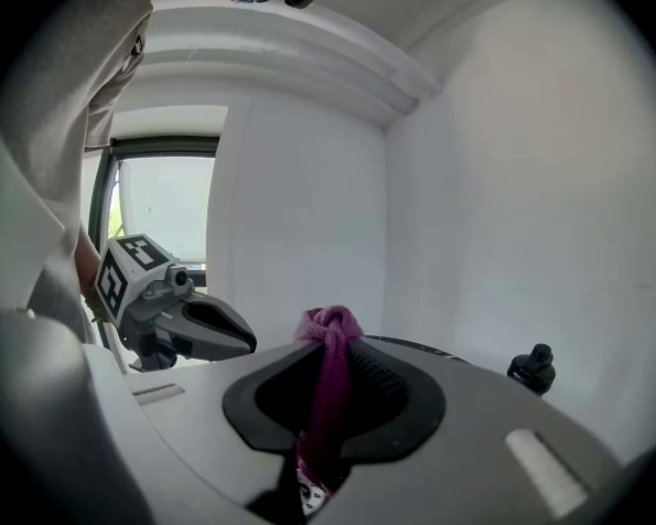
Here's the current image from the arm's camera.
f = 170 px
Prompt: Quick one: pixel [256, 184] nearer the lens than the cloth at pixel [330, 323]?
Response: no

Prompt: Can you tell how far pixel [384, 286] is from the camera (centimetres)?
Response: Roughly 112.6 centimetres.

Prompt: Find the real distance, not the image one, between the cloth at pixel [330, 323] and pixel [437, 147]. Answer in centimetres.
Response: It comes to 107.3 centimetres.

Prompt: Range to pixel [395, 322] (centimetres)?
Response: It's 102.7 centimetres away.

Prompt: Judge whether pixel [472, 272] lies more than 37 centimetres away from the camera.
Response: yes

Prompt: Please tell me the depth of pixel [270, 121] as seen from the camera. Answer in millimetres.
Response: The depth is 703 millimetres.

